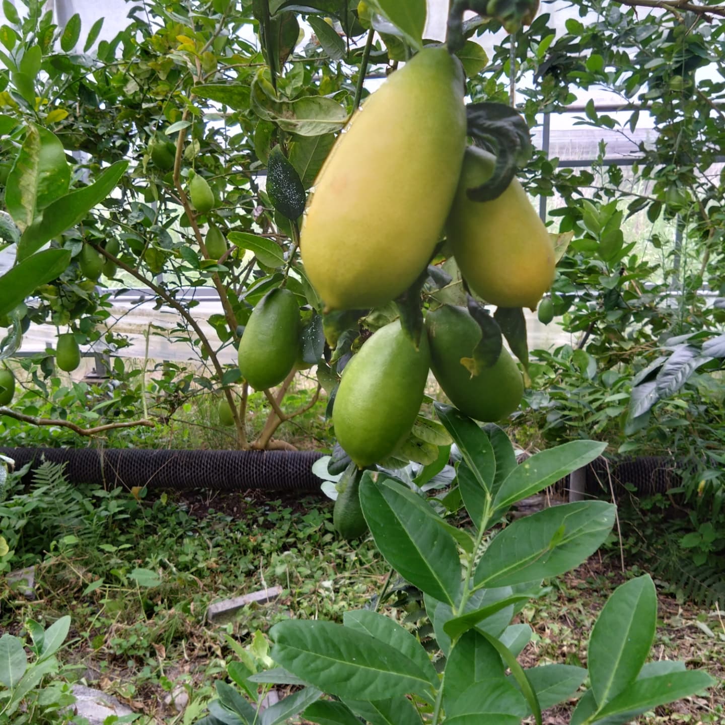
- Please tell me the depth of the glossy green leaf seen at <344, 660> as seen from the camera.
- Somewhere near 45.6 centimeters.
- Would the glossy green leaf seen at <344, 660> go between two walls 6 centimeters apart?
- yes
